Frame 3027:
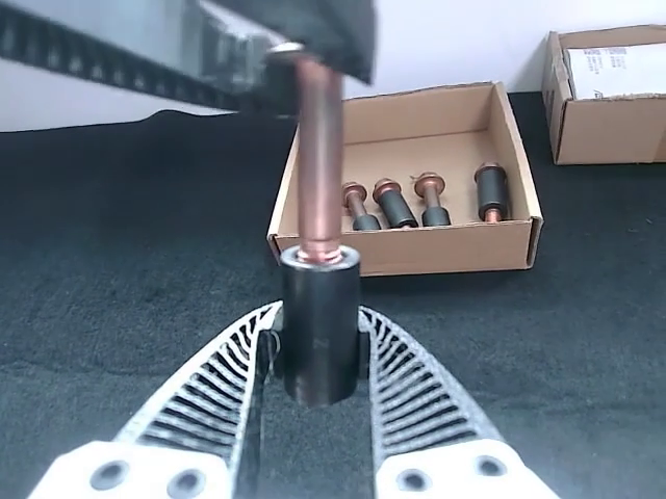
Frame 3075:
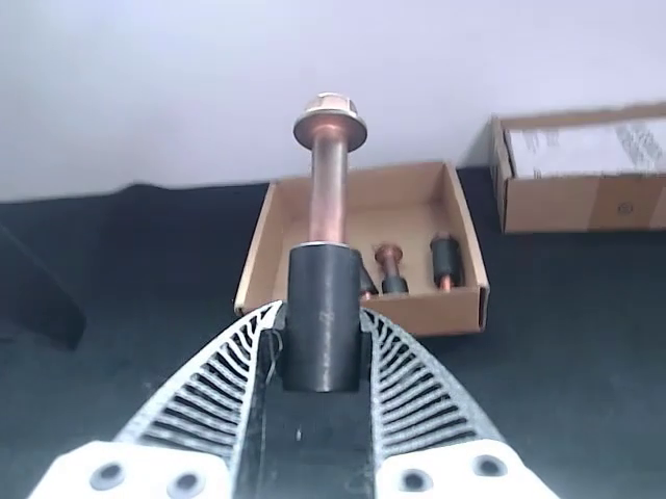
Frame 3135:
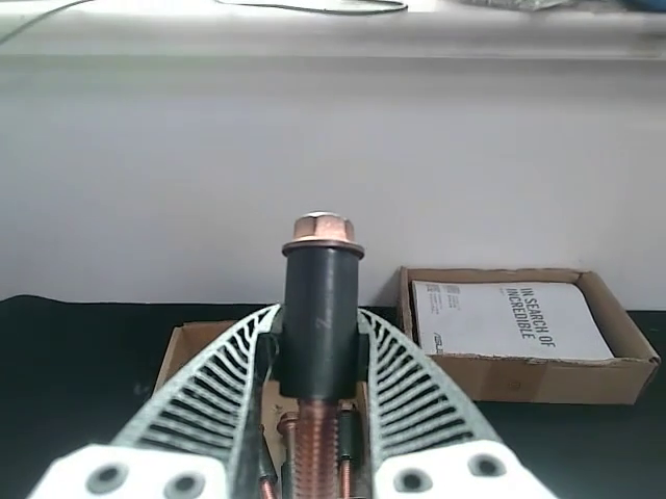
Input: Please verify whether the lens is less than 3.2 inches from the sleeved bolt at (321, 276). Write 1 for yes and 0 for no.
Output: 0
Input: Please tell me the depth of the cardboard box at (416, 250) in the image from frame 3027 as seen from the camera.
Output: The depth is 10.8 inches.
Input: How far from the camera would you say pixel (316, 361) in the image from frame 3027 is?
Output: Close to 4.6 inches.
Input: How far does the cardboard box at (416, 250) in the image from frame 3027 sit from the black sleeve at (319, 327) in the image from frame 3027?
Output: Somewhere around 6.7 inches.
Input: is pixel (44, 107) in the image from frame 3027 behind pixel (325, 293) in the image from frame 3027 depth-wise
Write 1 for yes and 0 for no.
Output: 1
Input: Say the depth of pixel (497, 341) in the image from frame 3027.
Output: About 9.8 inches from the camera.
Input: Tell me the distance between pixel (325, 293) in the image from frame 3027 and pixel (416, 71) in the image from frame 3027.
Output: Looks like 13.7 inches.
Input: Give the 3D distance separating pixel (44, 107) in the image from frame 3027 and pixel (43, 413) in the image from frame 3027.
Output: Around 14.9 inches.
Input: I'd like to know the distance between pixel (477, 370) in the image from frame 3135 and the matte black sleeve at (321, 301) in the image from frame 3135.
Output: approx 10.6 inches
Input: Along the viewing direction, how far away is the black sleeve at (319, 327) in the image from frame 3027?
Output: That's 4.5 inches.
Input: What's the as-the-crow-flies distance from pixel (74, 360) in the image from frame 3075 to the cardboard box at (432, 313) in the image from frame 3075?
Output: I get 9.8 inches.
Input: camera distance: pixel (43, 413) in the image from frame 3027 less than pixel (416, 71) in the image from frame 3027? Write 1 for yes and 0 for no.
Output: 1
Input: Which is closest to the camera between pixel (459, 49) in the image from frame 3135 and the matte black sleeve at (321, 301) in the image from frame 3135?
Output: The matte black sleeve at (321, 301) in the image from frame 3135 is nearer the lens.
